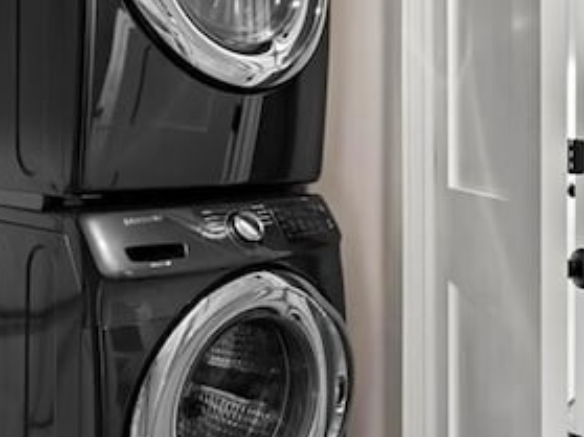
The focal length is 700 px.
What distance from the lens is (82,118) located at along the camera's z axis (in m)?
1.29

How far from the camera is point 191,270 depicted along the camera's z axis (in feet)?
4.52

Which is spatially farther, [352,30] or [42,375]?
[352,30]

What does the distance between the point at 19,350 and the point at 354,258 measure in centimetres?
85

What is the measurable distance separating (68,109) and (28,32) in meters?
0.23

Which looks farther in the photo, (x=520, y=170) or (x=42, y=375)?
(x=42, y=375)

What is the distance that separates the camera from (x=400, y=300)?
5.93ft

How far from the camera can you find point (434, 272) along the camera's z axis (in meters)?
1.51

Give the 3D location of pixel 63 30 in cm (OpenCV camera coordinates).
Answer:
(-41, -34, 129)

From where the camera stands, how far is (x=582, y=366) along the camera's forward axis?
1732 millimetres

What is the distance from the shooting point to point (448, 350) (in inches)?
56.9

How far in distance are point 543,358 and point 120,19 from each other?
924mm

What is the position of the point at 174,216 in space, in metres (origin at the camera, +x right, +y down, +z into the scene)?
(-0.23, -0.01, 1.41)

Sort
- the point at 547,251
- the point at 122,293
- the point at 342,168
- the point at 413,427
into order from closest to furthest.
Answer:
the point at 547,251
the point at 122,293
the point at 413,427
the point at 342,168

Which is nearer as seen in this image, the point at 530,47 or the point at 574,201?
the point at 530,47

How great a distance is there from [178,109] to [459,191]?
573mm

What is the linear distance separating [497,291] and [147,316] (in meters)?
0.63

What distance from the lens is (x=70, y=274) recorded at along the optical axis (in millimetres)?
1311

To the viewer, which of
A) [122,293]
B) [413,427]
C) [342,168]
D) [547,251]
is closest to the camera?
[547,251]

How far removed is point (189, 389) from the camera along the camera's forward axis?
1487 mm

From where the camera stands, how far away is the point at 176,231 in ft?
4.58

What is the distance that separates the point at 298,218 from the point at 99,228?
48cm

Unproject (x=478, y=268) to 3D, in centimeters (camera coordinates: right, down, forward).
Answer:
(34, 9, 123)
